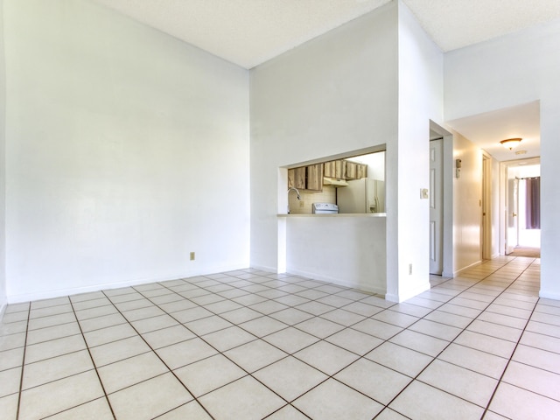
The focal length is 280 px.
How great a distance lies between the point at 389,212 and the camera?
9.45 feet

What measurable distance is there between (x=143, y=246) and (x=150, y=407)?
8.28 ft

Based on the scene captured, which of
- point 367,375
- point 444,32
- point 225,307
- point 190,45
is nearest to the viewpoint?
point 367,375

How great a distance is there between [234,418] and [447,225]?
390cm

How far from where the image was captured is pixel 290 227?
4.15 m

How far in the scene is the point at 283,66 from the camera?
4051mm

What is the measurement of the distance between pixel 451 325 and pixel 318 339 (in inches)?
44.3

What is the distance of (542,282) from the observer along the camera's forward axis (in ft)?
9.90

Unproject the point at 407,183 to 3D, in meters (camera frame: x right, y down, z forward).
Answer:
(1.34, -0.28, 2.96)

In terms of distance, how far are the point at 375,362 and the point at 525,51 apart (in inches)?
149

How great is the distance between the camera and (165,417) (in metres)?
1.21

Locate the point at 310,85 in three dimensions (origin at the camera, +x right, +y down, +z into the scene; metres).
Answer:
(0.40, -1.64, 3.69)

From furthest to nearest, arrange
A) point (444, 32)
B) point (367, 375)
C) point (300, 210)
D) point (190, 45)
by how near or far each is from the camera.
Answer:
point (300, 210)
point (190, 45)
point (444, 32)
point (367, 375)

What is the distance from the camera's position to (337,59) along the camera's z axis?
3.38 meters

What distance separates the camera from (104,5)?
3.18 meters

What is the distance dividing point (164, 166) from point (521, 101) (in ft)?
14.1

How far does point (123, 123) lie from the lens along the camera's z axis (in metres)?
3.34

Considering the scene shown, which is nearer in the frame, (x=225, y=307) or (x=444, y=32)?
(x=225, y=307)

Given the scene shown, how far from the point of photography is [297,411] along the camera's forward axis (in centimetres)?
125

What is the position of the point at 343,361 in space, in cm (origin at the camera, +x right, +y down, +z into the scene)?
(38, 91, 167)

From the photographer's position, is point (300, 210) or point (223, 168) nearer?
point (223, 168)

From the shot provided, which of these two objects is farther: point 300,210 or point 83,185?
point 300,210

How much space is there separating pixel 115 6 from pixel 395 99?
330 centimetres
